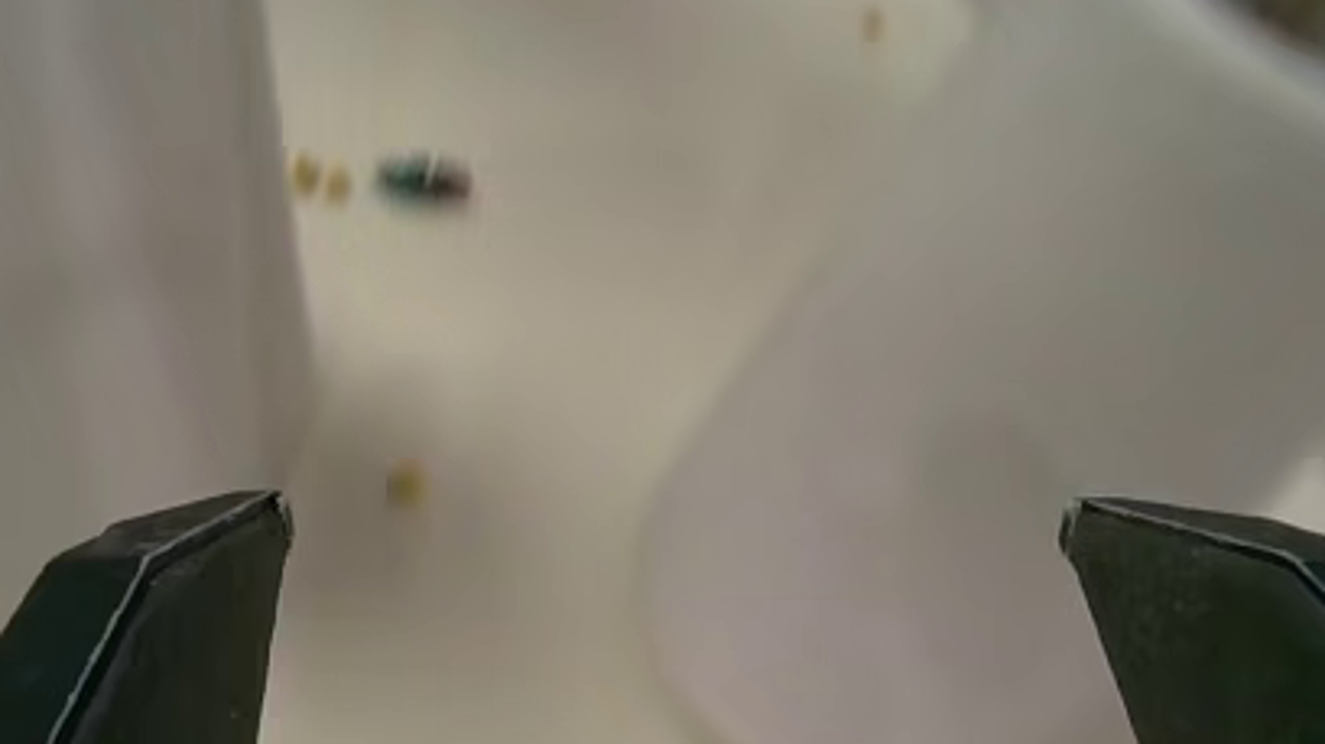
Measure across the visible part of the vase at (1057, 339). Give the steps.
Actual size ≈ 6.3 cm
Edge pixels: (880, 201), (1262, 498)
Size in pixels = √((1262 − 880)² + (498 − 201)²) = 484 px
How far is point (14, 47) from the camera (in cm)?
13.4
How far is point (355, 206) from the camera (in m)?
0.296
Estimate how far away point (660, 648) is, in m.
0.233
